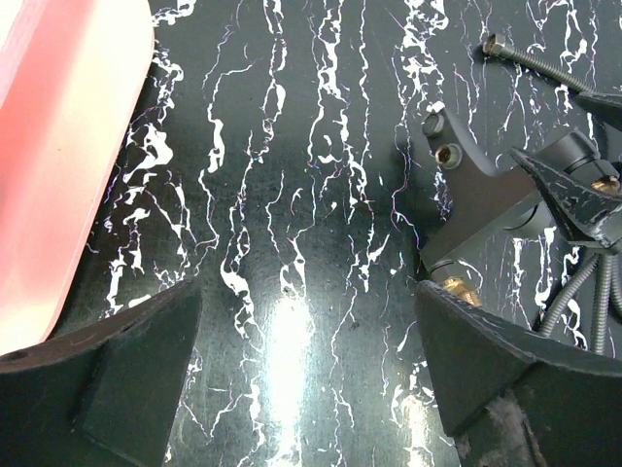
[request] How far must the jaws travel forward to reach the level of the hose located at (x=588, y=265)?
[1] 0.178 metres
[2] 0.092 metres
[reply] 1
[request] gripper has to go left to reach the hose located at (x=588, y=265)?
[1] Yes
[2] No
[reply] 2
